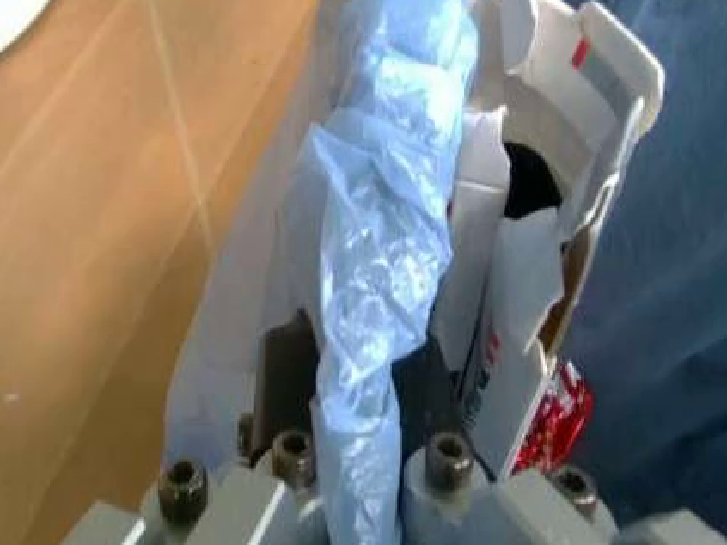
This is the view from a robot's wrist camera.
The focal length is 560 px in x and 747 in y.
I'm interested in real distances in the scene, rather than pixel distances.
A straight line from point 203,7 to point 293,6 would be 0.09 m long.
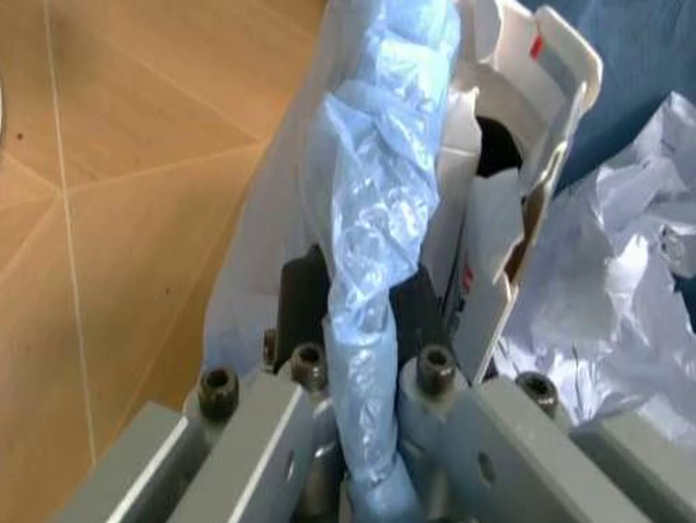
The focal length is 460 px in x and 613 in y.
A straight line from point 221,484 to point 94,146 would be 0.46 m long.
